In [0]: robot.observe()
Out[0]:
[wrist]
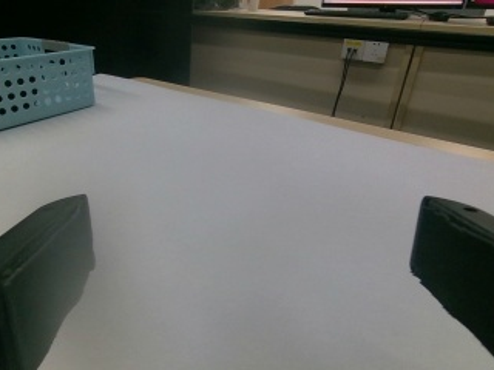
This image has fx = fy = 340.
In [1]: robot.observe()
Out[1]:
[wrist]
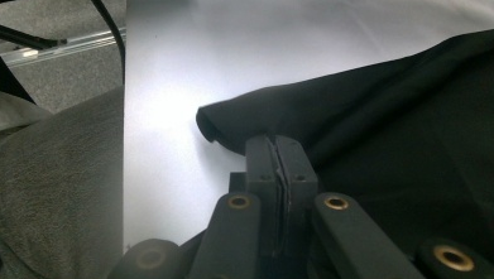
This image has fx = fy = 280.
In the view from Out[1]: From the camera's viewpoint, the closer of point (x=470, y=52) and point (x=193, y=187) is point (x=193, y=187).
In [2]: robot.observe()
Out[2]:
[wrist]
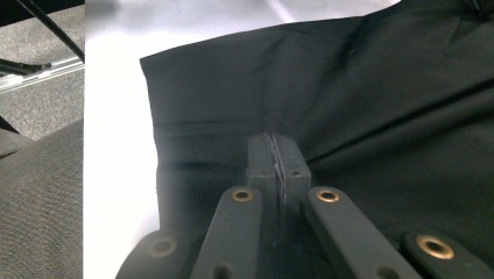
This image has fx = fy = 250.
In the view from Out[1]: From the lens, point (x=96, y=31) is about 1428 mm away.
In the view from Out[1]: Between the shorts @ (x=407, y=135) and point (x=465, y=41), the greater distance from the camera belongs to point (x=465, y=41).
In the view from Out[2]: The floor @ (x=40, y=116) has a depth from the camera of 1173 mm.
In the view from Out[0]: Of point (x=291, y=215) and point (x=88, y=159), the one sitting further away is point (x=88, y=159).
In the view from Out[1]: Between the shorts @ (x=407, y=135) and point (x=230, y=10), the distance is 146 mm.
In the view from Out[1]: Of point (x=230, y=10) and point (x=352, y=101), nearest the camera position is point (x=352, y=101).
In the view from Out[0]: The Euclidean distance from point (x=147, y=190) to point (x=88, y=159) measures 94 mm.
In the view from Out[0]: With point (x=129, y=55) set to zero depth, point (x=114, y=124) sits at -727 mm.
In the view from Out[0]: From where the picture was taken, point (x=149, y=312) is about 185 mm away.
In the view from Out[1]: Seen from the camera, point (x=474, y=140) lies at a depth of 125 mm.
